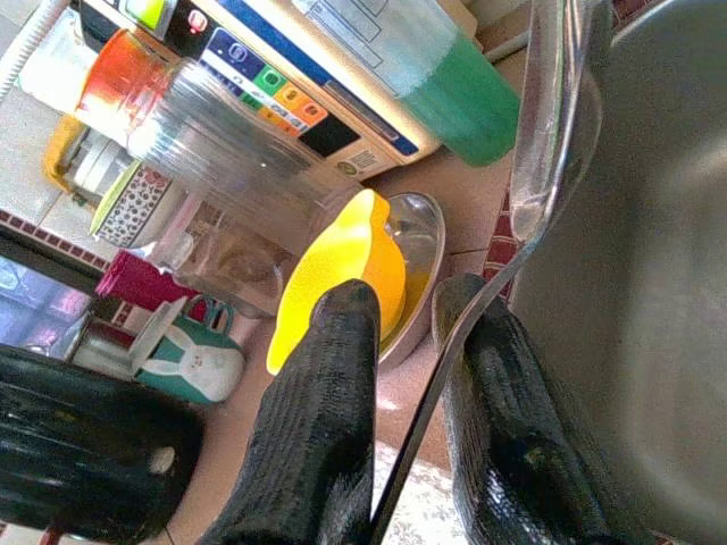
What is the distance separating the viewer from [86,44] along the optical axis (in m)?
0.443

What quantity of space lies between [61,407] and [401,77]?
0.376m

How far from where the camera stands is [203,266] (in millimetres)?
432

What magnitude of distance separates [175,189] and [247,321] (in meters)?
0.178

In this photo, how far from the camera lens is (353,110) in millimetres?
348

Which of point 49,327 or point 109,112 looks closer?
point 109,112

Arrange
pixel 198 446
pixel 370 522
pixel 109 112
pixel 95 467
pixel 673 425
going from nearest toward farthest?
pixel 370 522 < pixel 673 425 < pixel 109 112 < pixel 95 467 < pixel 198 446

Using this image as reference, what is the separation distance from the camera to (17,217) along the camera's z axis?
772mm

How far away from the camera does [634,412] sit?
0.300 m

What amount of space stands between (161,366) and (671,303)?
0.446 meters

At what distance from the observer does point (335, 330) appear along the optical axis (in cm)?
7.4

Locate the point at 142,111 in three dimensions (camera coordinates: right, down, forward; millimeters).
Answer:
(-168, -117, 349)

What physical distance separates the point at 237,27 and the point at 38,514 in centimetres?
43.1

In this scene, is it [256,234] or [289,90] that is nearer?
[289,90]

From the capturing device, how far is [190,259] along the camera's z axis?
42.9cm

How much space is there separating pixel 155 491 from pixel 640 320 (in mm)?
455

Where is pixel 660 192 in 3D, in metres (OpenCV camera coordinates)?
(0.232, -0.056, 0.354)

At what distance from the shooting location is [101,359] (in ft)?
1.760

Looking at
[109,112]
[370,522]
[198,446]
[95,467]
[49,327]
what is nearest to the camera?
[370,522]

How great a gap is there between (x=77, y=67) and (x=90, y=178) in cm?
31.4

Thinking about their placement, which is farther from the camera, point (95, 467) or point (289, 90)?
point (95, 467)

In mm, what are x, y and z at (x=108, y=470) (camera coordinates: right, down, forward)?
(-231, 188, 415)

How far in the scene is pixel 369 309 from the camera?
84 millimetres
